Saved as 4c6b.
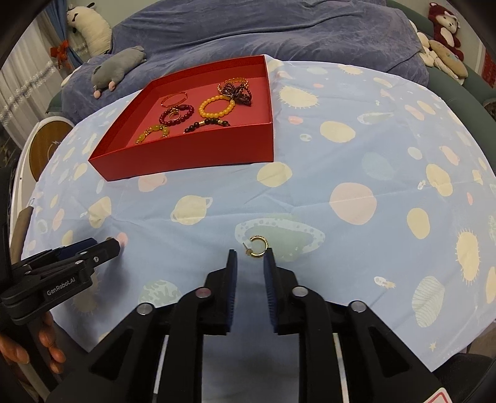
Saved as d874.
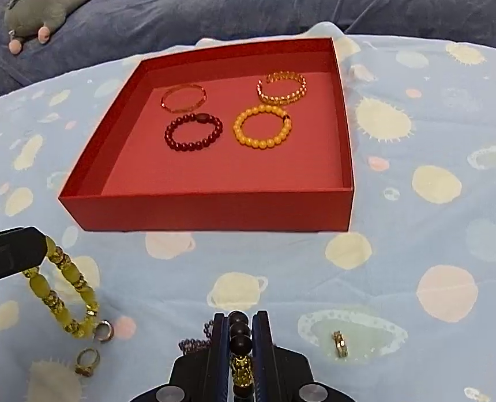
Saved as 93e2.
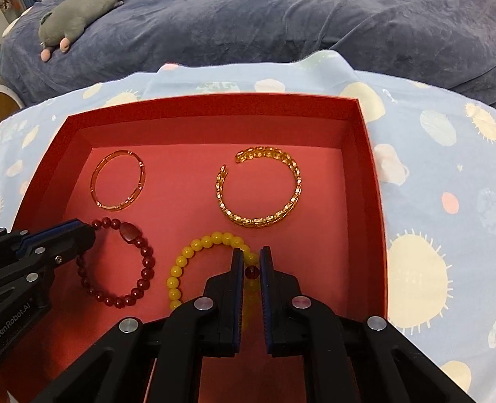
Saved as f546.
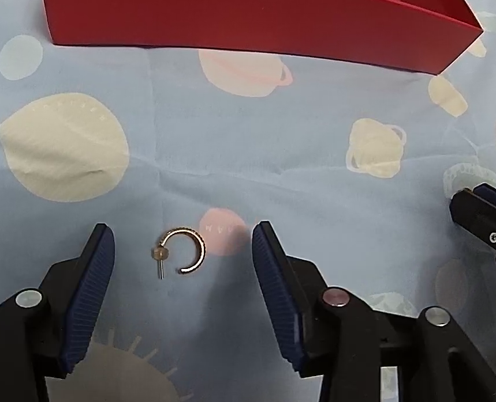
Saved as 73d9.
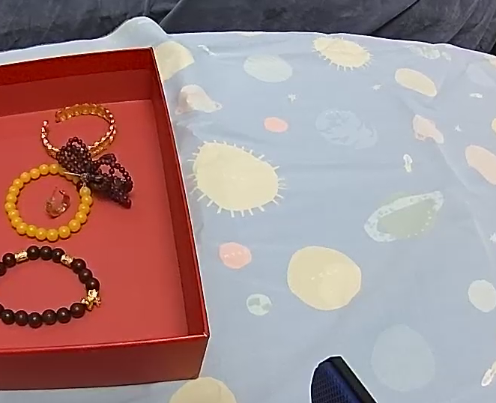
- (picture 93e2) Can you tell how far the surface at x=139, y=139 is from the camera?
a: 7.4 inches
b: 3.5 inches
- a
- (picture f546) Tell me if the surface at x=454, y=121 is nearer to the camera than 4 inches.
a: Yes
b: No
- b
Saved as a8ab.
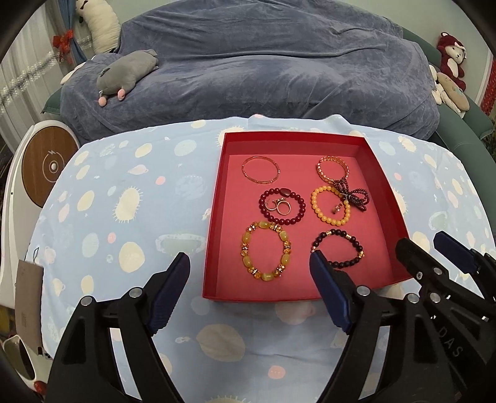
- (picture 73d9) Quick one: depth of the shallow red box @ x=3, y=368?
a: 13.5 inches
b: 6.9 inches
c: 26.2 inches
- b
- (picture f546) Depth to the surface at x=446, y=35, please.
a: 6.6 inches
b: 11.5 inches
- a
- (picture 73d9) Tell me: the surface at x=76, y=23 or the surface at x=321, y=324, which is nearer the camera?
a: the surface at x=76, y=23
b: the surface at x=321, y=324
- b
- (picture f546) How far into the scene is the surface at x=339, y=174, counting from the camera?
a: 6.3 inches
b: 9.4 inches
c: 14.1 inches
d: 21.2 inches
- a
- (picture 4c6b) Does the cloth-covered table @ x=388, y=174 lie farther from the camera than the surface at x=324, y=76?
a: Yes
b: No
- b
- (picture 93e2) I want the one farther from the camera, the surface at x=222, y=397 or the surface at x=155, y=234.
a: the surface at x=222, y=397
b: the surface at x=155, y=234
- b
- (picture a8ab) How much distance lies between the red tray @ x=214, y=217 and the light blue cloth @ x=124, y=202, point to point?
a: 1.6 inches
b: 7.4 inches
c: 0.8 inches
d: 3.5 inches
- b
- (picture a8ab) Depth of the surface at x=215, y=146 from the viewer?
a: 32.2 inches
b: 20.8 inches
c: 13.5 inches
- c
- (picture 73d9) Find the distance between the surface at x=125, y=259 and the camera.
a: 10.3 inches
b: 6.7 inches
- a
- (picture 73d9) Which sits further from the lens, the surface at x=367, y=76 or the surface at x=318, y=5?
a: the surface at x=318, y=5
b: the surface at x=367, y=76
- a
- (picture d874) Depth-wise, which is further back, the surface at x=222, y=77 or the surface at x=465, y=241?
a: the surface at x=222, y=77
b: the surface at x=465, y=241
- a
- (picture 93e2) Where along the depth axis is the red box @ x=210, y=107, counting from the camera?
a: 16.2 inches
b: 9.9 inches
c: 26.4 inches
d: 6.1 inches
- d
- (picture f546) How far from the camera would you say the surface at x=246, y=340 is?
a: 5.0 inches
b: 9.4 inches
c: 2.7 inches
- a
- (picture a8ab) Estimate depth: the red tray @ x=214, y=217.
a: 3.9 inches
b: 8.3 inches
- b
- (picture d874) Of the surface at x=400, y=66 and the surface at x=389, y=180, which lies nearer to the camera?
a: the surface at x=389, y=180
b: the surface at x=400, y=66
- a
